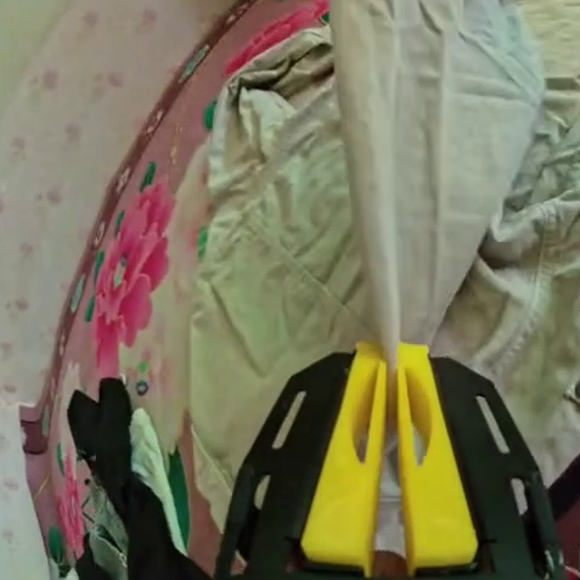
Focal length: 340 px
Prompt: How far back from the lens is the surface at [175, 412]?
A. 161 millimeters
B. 282 millimeters
C. 870 millimeters
D. 495 millimeters
Response: D. 495 millimeters

Prompt: Estimate the distance between the camera and the surface at [144, 307].
A. 708 millimeters
B. 1549 millimeters
Response: A. 708 millimeters

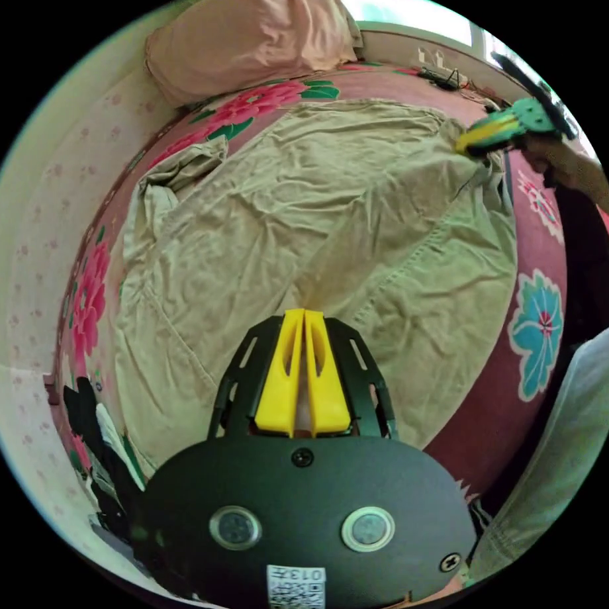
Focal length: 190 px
Prompt: How far back from the lens is the surface at [241, 294]?
A. 77 millimeters
B. 205 millimeters
C. 125 millimeters
Response: B. 205 millimeters

Prompt: Estimate the distance between the camera and the surface at [245, 200].
A. 162 millimeters
B. 249 millimeters
C. 383 millimeters
Response: B. 249 millimeters

